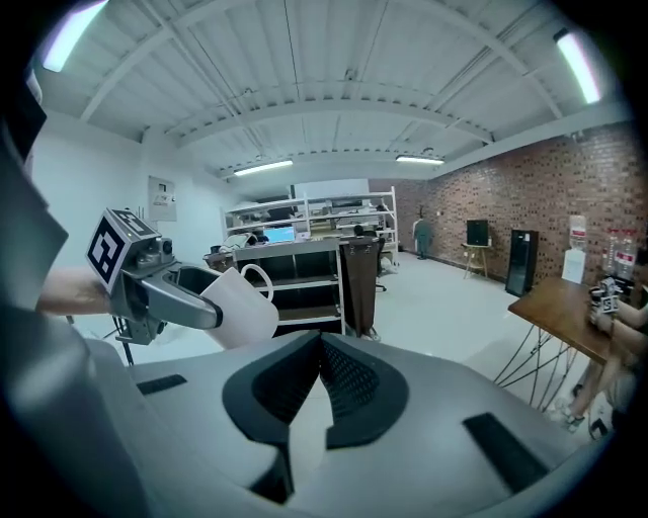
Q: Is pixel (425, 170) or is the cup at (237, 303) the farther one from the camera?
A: Between the cup at (237, 303) and pixel (425, 170), the one that lies farther from the camera is pixel (425, 170).
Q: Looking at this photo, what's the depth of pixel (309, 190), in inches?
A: The depth of pixel (309, 190) is 195.9 in.
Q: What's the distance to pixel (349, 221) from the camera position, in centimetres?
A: Pixel (349, 221) has a depth from the camera of 351.3 cm.
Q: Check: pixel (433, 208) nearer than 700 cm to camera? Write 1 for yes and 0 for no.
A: 1
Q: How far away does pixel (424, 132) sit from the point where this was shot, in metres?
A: Pixel (424, 132) has a depth from the camera of 2.036 m.
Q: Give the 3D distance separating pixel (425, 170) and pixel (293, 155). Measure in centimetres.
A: From pixel (425, 170) to pixel (293, 155) it is 368.6 cm.
